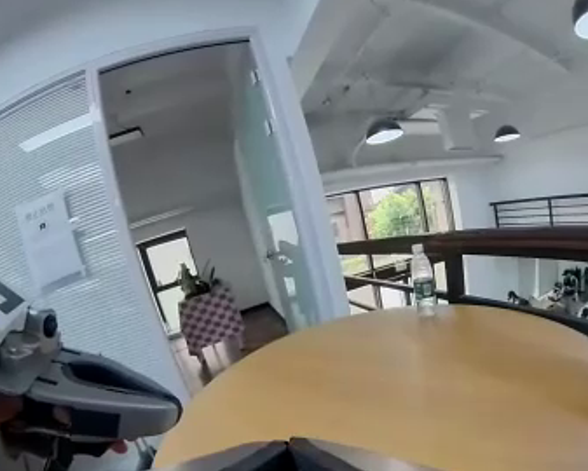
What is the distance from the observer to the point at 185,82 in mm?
3169

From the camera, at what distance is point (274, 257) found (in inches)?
86.72

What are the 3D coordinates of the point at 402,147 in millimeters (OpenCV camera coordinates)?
(2139, -1839, 5208)

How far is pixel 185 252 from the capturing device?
13.866 ft

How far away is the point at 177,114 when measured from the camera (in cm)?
358.8

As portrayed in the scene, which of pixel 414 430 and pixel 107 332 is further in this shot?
pixel 107 332

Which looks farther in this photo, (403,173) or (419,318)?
(403,173)

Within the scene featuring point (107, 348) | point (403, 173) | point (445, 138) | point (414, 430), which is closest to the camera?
point (414, 430)

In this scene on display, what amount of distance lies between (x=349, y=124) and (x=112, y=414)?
5.251m

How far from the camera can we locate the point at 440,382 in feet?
1.349

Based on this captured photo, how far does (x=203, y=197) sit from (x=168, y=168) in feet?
2.358

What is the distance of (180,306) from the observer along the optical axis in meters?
2.625

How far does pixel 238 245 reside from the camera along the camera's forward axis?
4.427 meters

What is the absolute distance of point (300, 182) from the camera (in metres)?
1.506

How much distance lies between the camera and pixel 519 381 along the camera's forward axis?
1.101ft

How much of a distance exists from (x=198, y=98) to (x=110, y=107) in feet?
3.717

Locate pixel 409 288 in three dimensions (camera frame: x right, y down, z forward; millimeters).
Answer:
(528, 225, 1131)

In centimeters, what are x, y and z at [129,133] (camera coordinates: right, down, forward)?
(-181.8, -123.7, 275.8)

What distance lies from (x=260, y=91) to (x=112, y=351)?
169.0 cm

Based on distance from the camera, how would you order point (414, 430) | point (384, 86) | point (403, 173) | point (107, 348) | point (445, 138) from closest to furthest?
point (414, 430)
point (107, 348)
point (445, 138)
point (384, 86)
point (403, 173)

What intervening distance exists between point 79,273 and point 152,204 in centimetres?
300.8

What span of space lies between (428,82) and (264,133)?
435.5cm

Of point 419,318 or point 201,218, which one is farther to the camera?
point 201,218
